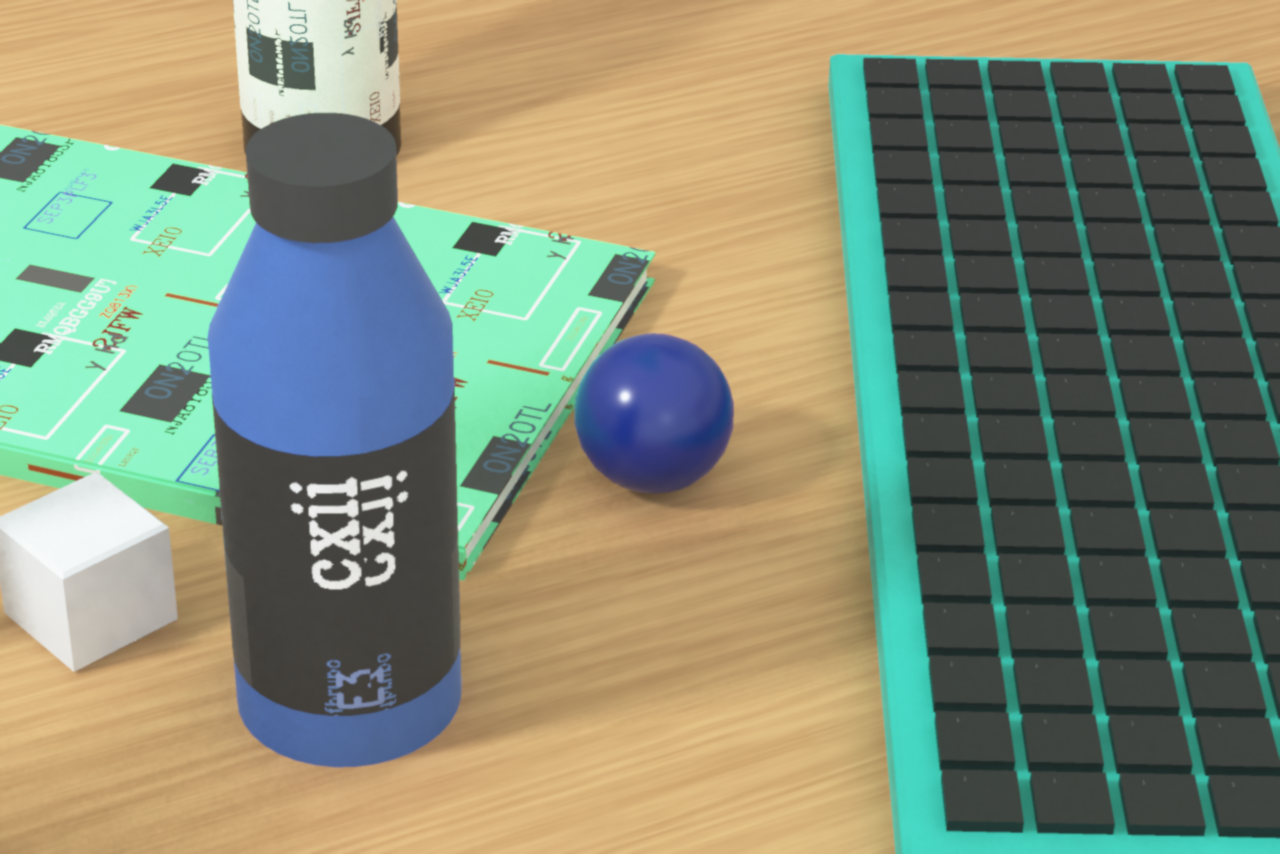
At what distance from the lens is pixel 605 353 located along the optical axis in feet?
2.340

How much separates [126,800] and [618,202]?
10.96 inches

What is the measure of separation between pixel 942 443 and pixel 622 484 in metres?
0.080

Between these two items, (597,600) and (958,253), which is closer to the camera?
(597,600)

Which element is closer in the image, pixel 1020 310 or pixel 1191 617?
pixel 1191 617

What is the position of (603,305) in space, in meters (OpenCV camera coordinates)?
(-0.010, -0.033, 0.778)

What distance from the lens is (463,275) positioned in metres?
0.789

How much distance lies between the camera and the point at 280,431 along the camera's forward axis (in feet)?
1.933

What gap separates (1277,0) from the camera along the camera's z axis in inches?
37.62

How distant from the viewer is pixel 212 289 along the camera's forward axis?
781 mm

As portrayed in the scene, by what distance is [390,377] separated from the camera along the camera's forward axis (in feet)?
1.923

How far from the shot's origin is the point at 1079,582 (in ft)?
2.217

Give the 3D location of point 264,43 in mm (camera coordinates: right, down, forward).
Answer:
(-107, -109, 824)

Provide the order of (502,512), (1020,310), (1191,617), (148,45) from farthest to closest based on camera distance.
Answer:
(148,45) > (1020,310) > (502,512) > (1191,617)

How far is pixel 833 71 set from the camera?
88.3 centimetres

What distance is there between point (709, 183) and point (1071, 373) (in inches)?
5.95

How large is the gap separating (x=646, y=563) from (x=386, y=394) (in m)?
0.133
